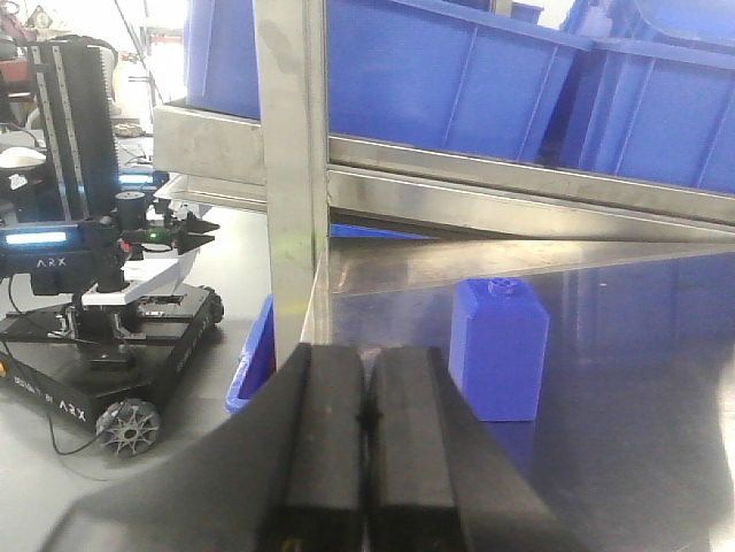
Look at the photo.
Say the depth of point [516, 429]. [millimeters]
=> 313 millimeters
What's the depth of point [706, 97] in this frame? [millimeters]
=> 614 millimeters
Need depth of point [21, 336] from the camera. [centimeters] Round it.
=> 142 centimeters
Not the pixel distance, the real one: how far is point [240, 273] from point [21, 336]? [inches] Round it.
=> 31 inches
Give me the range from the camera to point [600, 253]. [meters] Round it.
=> 0.57 meters
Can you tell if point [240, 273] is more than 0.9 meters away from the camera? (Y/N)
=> Y
